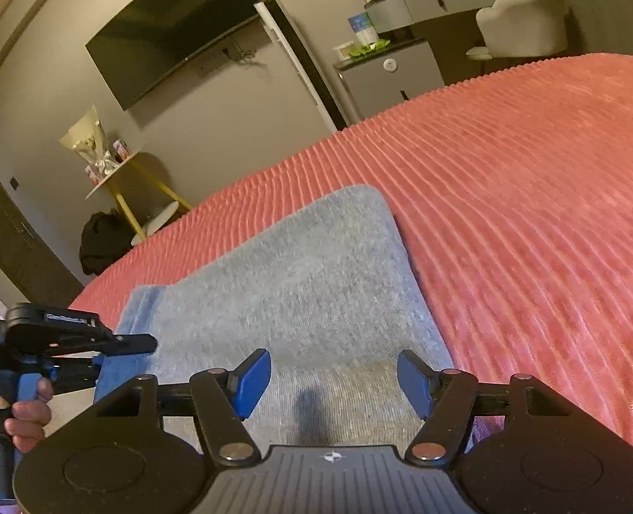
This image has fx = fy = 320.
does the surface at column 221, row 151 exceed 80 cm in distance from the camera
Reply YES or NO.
YES.

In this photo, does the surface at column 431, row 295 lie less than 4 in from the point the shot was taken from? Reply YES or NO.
NO.

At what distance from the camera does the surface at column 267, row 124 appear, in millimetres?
Roughly 1935 mm.

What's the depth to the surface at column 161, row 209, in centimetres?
Roughly 219.3 cm.

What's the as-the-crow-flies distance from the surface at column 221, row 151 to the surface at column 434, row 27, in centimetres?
Roughly 149.8 cm.

